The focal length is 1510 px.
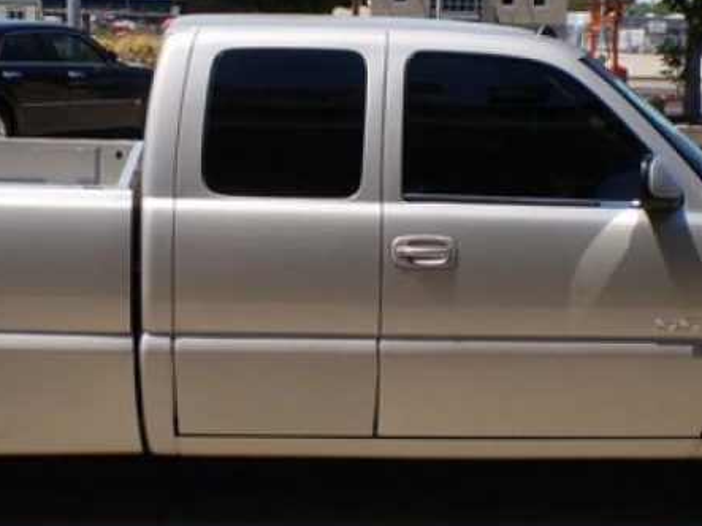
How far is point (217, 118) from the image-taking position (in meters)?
5.03

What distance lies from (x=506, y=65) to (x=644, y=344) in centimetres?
105

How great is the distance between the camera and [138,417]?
16.4ft

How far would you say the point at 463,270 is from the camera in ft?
16.3

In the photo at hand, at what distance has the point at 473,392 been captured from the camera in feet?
16.5

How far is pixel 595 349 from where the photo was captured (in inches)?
198

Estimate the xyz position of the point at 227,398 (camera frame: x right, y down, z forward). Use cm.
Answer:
(-41, 45, 498)

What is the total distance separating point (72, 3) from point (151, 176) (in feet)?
69.3

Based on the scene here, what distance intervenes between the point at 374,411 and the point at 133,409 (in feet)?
2.62

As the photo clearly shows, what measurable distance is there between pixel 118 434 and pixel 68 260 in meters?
0.61

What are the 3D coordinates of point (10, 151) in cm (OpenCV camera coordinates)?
(-148, -49, 653)

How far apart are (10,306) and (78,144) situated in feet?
5.94

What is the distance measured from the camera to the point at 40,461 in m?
6.13

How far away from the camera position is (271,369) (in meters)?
4.97

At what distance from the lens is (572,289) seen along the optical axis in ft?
16.4

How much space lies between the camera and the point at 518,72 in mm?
5155

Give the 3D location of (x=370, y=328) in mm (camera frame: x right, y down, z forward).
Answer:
(62, 216, 4965)

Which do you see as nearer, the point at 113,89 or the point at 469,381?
the point at 469,381

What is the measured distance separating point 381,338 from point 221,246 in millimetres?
607

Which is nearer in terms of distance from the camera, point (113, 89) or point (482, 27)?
point (482, 27)

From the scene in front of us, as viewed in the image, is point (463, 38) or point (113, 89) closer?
point (463, 38)
